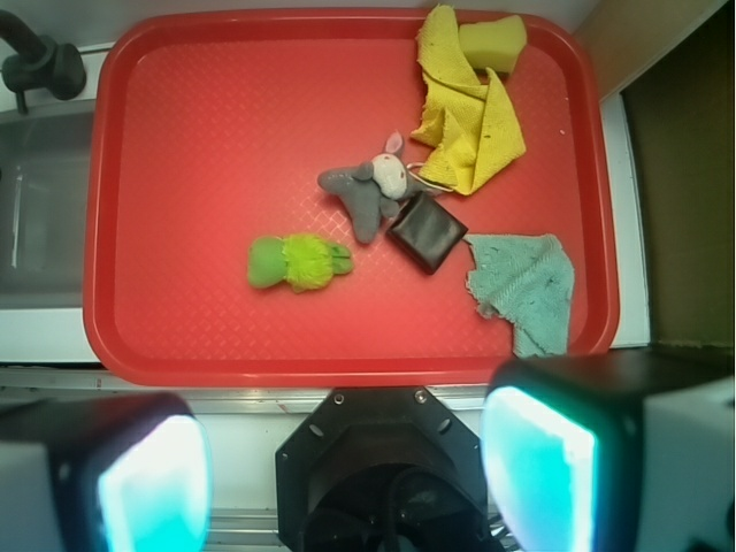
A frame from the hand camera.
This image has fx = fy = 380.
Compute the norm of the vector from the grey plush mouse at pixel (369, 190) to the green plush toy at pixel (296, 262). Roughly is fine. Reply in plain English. Between the grey plush mouse at pixel (369, 190) and the green plush toy at pixel (296, 262), the distance is 75 mm.
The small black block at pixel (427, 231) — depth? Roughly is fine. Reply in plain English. The z-distance from the camera to the small black block at pixel (427, 231) is 280 mm.
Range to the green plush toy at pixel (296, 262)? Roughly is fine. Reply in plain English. The camera sees the green plush toy at pixel (296, 262) at a depth of 274 mm.
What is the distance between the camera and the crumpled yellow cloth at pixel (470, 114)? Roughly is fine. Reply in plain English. The depth of the crumpled yellow cloth at pixel (470, 114) is 289 mm.
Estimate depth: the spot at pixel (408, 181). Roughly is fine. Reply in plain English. The scene depth at the spot at pixel (408, 181) is 282 mm.
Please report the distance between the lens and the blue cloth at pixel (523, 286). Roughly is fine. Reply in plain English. The blue cloth at pixel (523, 286) appears at a camera distance of 281 mm.
